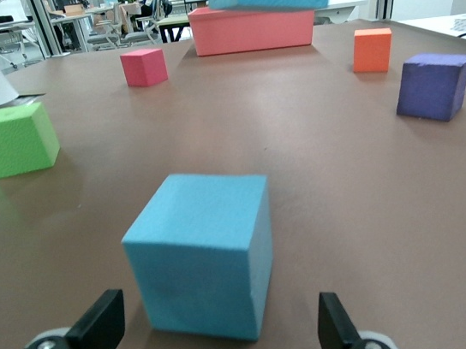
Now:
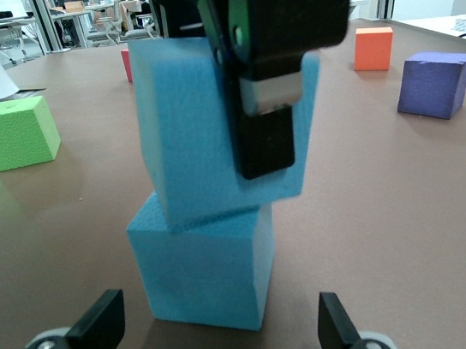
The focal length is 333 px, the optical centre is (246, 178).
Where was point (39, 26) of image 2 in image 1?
[39, 30]
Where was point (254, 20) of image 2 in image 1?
moved
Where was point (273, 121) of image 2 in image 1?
moved
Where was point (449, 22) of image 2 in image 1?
[448, 22]
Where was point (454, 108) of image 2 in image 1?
[453, 110]
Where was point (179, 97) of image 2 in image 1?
moved
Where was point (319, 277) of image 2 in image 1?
[319, 284]
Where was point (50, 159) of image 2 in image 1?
[48, 166]
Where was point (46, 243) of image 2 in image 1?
[45, 251]
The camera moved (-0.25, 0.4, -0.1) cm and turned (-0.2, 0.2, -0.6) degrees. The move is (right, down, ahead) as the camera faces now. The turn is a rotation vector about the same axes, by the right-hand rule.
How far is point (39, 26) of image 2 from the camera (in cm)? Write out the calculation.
Match in image 1: (39, 30)
Lens distortion: small
Without the rotation = (39, 30) rotated by (0.2, -0.2, 0.6) degrees = (39, 26)
Shift in x = 39 - 39 = 0 px, too small to triangulate
Estimated depth ≈ 114.0 cm
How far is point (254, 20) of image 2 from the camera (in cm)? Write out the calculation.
Match in image 1: it moved, so can't triangulate
Estimated depth ≈ 9.2 cm
